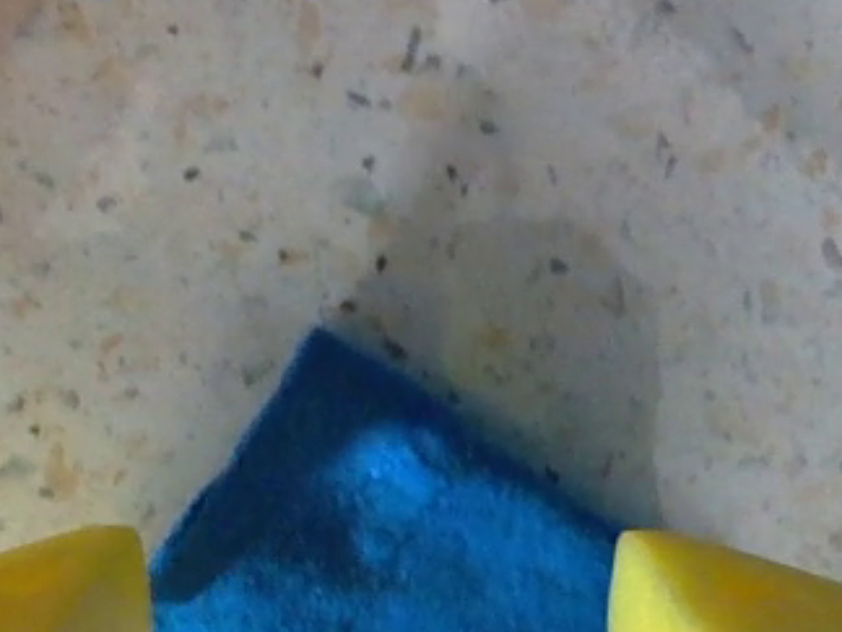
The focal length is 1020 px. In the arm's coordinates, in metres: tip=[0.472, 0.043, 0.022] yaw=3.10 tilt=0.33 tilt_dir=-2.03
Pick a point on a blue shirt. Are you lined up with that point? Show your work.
Blue shirt: pixel (391, 628)
Spot straight below the gripper: (367, 541)
Offset right in the picture ≈ 0.002 m
Offset up in the picture ≈ -0.009 m
Picture right, in the arm's axes = (cos(yaw), sin(yaw)) = (cos(3.10), sin(3.10)) = (-0.999, 0.042)
Picture up, in the arm's axes = (-sin(yaw), cos(yaw)) = (-0.042, -0.999)
Move = offset right × picture right + offset up × picture up = 0.002 × (-0.999, 0.042) + (-0.009) × (-0.042, -0.999) = (-0.002, 0.009) m
Target = tip + move = (0.472, 0.043) + (-0.002, 0.009) = (0.470, 0.052) m
Length of the move = √((-0.002)² + 0.009²) = 0.009 m
Lined up (within 0.02 m)? 0.009 < 0.02, so yes
